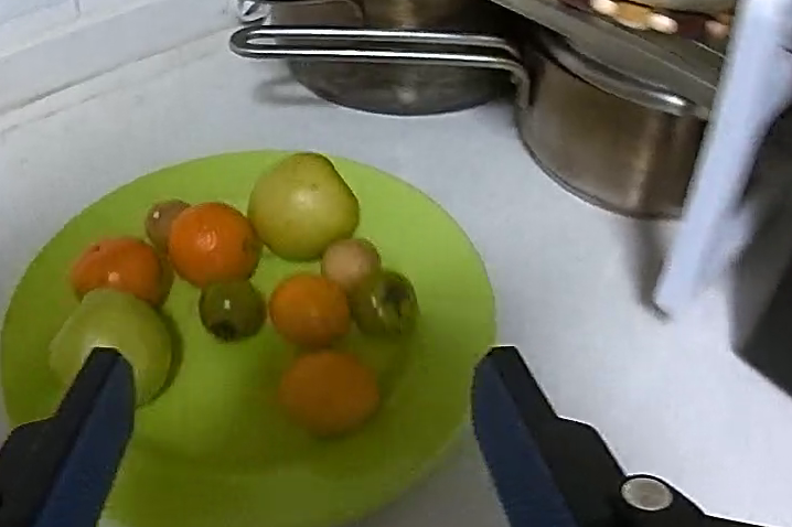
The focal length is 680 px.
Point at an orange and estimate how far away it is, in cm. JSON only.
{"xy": [327, 394], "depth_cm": 24.0}
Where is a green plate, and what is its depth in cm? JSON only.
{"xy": [216, 469], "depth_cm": 24.0}
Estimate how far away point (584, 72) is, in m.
0.305
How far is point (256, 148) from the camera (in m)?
0.418
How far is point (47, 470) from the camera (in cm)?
7.7
